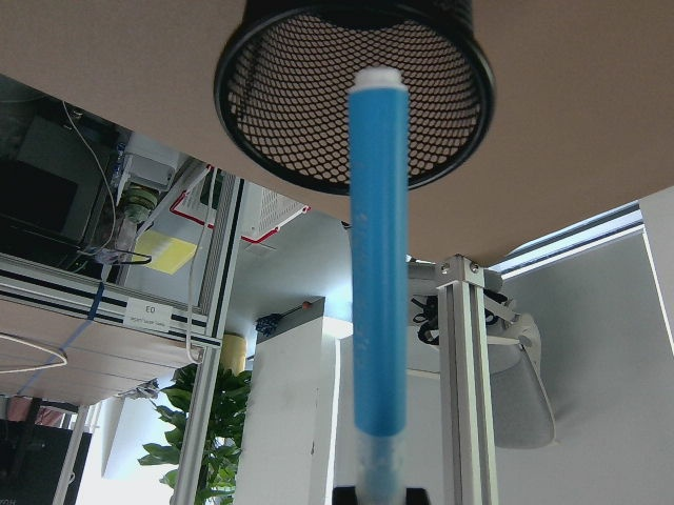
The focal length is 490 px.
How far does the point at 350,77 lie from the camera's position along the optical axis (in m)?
0.223

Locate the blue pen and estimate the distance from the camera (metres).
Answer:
(379,264), 0.104 metres

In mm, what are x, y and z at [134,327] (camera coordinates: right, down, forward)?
(-363, 138, 869)

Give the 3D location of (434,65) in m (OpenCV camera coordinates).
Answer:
(0.040, -0.076, 0.199)

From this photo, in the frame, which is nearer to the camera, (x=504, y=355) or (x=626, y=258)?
(x=504, y=355)

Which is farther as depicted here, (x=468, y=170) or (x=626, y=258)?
(x=626, y=258)

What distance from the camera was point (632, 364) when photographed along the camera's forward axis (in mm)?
1488

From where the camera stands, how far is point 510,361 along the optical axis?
1538 millimetres

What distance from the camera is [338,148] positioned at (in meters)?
0.204

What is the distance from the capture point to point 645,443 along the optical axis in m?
1.391

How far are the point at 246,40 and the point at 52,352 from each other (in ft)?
3.645

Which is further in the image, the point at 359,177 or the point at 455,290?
the point at 455,290

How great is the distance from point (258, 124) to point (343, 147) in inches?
1.54

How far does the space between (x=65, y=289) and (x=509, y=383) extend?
50.87 inches

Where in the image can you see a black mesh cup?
[264,138]

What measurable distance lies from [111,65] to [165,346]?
75.8 centimetres

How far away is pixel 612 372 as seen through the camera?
1.527 m

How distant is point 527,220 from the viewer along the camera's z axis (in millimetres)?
388

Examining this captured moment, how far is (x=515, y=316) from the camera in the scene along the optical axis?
148.9cm
